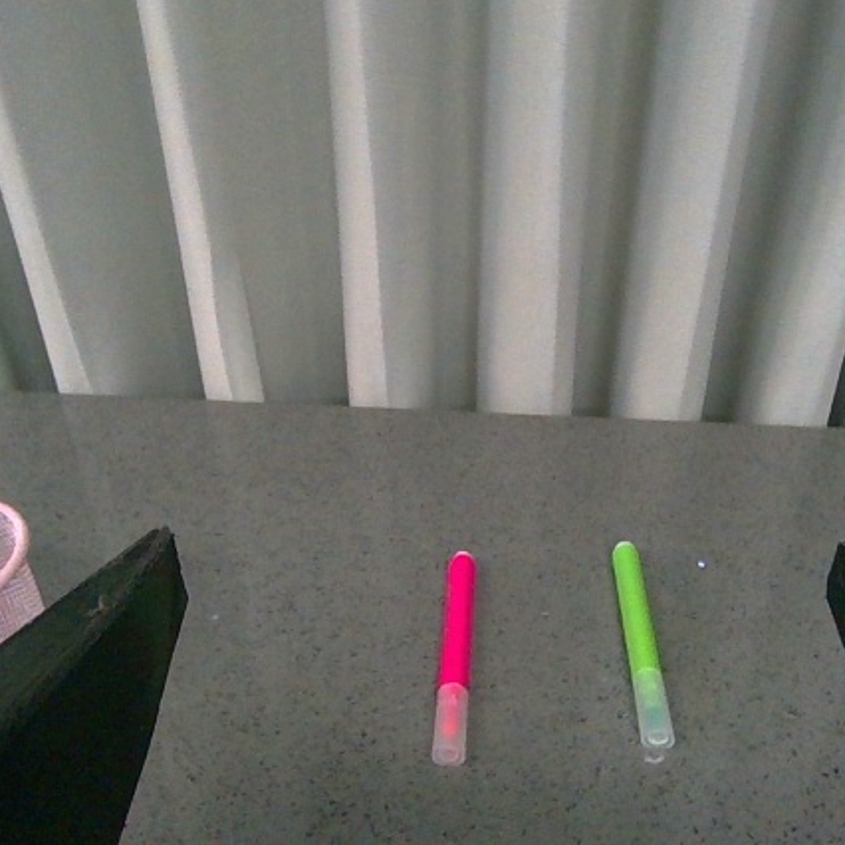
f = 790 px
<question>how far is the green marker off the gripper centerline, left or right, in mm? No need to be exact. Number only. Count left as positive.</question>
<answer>-104</answer>
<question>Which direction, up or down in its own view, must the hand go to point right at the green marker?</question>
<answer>down</answer>
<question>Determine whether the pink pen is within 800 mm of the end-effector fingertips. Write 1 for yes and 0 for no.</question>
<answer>1</answer>
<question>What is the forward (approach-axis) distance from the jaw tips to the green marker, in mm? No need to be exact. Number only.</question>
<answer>218</answer>
